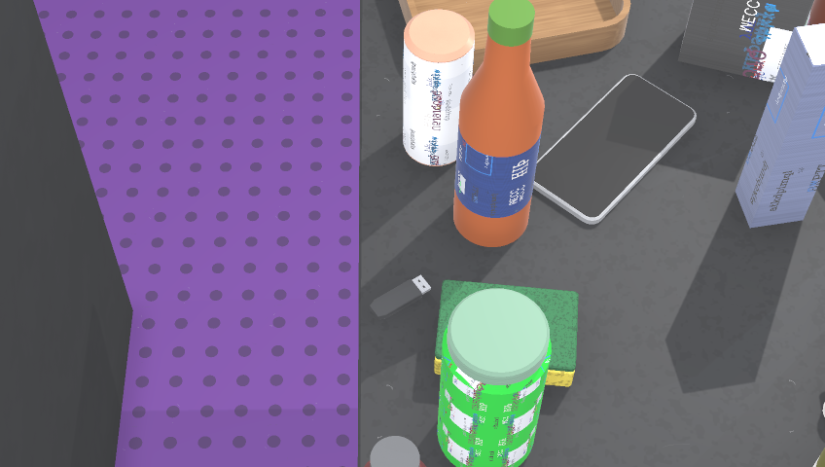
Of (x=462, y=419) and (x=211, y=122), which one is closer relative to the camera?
(x=462, y=419)

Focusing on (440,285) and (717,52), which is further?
(717,52)

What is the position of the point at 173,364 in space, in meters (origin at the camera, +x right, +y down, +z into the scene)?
(-0.339, 0.186, 1.868)

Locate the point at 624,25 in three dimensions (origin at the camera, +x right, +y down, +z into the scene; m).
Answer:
(0.183, -0.180, 1.136)

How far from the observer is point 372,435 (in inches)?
36.84

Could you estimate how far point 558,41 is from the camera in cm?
111.9

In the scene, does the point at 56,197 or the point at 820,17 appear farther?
the point at 56,197

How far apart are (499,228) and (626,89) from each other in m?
0.193

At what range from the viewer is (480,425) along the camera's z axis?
2.784ft

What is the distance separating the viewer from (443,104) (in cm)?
100.3

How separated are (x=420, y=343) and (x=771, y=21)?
394mm

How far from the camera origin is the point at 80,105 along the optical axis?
7.000 feet

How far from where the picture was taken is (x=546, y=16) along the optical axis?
1.163 m

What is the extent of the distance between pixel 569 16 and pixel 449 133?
203 millimetres

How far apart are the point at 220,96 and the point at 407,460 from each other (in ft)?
4.725

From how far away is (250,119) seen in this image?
212.1cm

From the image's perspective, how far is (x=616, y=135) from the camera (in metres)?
1.081
